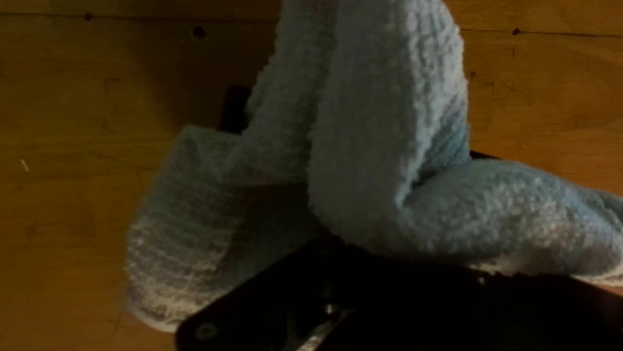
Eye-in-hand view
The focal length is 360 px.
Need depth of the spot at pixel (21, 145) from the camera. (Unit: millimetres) around 237 mm
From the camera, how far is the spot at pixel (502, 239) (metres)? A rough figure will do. around 0.10 m
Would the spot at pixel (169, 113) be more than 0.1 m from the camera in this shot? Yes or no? yes
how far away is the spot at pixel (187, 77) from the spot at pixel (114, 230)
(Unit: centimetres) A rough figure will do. around 12 cm
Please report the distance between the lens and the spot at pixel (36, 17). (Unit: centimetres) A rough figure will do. around 23 cm
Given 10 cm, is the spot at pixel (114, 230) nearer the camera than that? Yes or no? no
